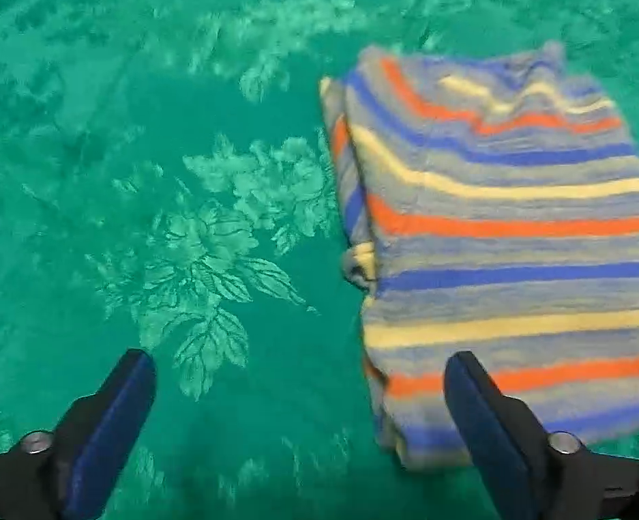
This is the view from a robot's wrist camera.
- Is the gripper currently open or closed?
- The gripper is open, as its two fingers are clearly apart.
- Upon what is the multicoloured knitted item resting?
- The multicoloured knitted item is resting on a green fabric with a floral pattern.
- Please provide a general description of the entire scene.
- A folded grey garment with orange, blue and yellow stripes lies on the right side of a green fabric patterned with leaves and flowers. Two dark gripper fingers extend into view from the lower part of the image, one on the left and one on the right.
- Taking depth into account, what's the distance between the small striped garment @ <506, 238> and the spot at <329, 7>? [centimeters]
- Roughly 25.2 cm
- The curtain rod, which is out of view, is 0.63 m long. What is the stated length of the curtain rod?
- 0.63 m
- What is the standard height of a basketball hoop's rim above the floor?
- The rim of a standard basketball hoop is 10 feet, or approximately 3.05 metres, above the floor.
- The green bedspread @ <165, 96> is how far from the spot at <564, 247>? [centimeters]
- Roughly 25.9 cm
